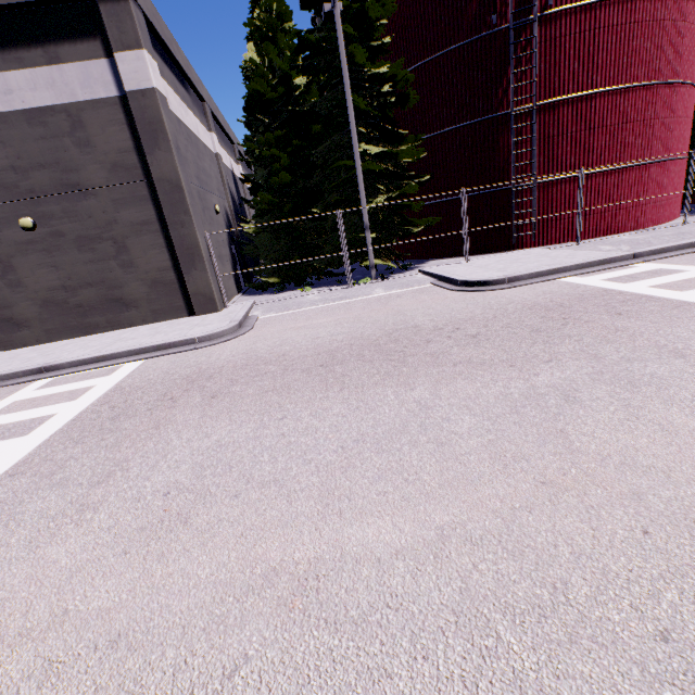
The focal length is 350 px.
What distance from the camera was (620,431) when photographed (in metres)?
3.64

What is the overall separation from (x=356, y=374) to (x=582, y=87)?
17.3 metres

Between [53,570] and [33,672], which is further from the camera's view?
[53,570]

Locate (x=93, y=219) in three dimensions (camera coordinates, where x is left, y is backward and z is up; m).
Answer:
(8.96, -12.27, 4.51)

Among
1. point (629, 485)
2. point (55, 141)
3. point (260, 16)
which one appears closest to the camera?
point (629, 485)

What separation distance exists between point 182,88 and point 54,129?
6.43 metres

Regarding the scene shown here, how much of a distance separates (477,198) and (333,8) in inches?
380

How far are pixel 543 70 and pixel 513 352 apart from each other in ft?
51.2

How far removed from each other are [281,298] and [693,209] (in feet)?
85.4

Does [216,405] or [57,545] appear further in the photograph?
[216,405]

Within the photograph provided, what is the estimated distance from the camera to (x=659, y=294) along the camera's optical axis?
7594 millimetres

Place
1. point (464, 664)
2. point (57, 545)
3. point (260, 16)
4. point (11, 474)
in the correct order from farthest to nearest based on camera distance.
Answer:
point (260, 16)
point (11, 474)
point (57, 545)
point (464, 664)

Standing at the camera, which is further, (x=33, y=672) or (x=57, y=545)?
(x=57, y=545)

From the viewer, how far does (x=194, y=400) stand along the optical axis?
6336mm

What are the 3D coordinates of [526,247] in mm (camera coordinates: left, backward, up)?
(-8795, -17109, 4946)

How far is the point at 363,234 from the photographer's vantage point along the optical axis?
1559cm

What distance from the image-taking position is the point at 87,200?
39.6ft

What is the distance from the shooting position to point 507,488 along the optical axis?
3.18 m

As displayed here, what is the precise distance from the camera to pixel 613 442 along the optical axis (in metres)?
3.51

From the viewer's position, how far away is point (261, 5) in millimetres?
17297

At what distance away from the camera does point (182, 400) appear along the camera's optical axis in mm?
6430

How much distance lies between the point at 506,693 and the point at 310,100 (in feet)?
75.4

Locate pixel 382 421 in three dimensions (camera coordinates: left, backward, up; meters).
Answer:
(-0.47, -4.59, -0.98)
